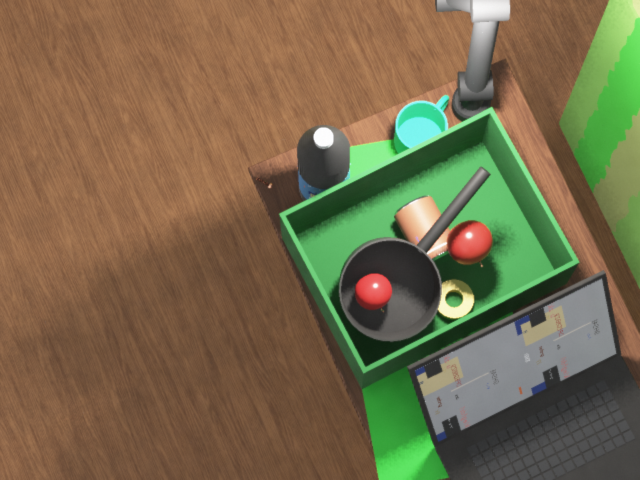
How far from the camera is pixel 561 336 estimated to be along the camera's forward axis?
119.67 inches

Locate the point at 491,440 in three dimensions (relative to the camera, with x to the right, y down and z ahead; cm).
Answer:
(29.0, 33.9, 310.3)

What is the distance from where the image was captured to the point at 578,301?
299.7 cm

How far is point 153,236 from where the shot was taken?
3919 mm

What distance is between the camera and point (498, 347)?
2.99 metres

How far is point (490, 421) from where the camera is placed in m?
3.11

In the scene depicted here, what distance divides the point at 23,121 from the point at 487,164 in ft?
3.97

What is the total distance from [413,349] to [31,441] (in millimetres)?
1138

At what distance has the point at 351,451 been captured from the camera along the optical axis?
12.502 feet

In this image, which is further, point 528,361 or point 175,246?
point 175,246

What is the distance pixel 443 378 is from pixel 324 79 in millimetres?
1176

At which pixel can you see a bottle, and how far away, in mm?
(322, 160), 2956 mm

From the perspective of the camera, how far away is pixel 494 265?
10.445 ft

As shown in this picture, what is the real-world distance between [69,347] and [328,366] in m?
0.55

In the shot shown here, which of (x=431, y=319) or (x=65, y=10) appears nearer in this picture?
(x=431, y=319)

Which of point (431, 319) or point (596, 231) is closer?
point (431, 319)

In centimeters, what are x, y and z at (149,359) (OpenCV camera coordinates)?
(-35.8, 25.1, 385.8)

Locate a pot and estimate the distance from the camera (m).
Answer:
(402, 276), 3.117 m

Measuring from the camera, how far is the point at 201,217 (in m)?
3.93
